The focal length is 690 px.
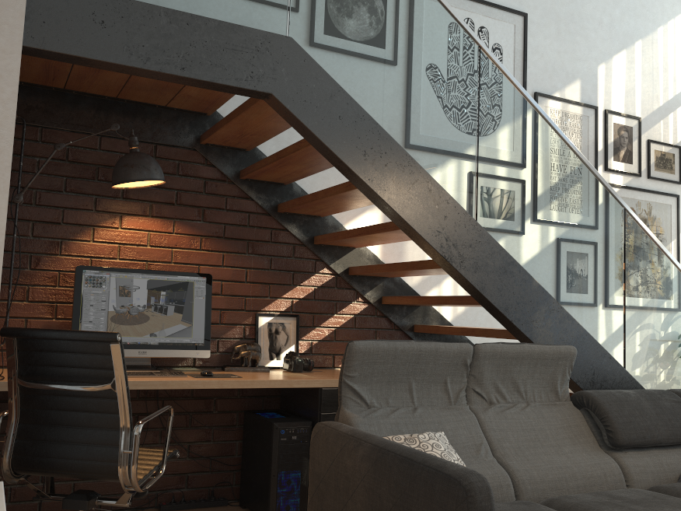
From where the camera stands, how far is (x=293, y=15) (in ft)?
9.92

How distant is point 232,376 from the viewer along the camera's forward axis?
11.5 feet

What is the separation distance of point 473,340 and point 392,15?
2421mm

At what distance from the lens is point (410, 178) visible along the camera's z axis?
3.21 m

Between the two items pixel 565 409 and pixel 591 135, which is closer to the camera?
pixel 565 409

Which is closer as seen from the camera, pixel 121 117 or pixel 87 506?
pixel 87 506

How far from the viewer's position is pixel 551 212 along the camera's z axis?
366cm

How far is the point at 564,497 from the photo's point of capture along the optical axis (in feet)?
9.11

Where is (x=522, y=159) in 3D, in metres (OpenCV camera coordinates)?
(0.94, -0.50, 3.58)

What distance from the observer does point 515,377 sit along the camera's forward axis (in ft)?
10.7

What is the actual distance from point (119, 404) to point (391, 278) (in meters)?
2.31

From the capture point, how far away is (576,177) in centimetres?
375

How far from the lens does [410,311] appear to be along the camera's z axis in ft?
15.0

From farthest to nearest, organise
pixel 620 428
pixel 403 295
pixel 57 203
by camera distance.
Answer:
pixel 403 295
pixel 57 203
pixel 620 428

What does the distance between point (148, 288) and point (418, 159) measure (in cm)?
157

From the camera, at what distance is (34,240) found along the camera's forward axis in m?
3.56

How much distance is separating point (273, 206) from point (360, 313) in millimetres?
891

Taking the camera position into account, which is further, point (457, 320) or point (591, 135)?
point (591, 135)

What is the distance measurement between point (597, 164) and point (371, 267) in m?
2.40

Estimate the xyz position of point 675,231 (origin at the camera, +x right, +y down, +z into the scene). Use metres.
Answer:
(2.82, -0.20, 5.82)

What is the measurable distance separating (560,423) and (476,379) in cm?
47

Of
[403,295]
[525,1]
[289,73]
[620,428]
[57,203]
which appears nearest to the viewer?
[289,73]

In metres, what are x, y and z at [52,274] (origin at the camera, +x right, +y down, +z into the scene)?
(-1.50, 0.10, 3.59)
